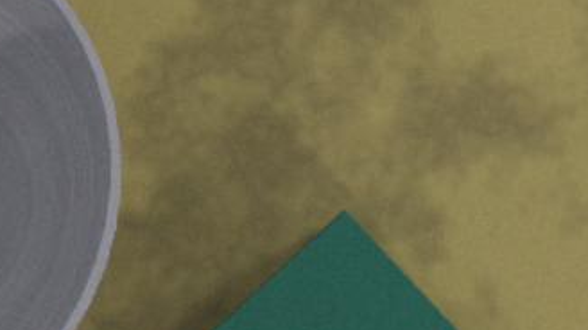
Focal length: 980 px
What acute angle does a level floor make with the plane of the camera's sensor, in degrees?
10
